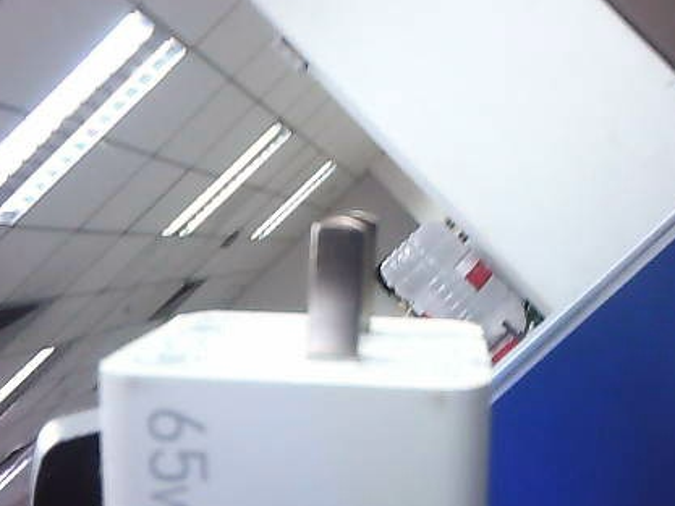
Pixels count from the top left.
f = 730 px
Estimate the distance that separates the surface at [311, 400] and the surface at [500, 55]. [metres] 1.7 m
the depth at the surface at [136, 26] (metres)? 2.5 m
Tell me which of the surface at [240, 99] and the surface at [609, 15] sits nearer to the lens. The surface at [609, 15]
Please report the distance between the lens and the surface at [159, 170]. [metres] 3.4 m
Please verify whether the lens is less than 0.1 m from the surface at [311, 400]. Yes
Depth reading at the surface at [669, 71] (metres)? 1.6 m
What's the distance from my viewpoint to the surface at [500, 55] (metres)? 1.7 m
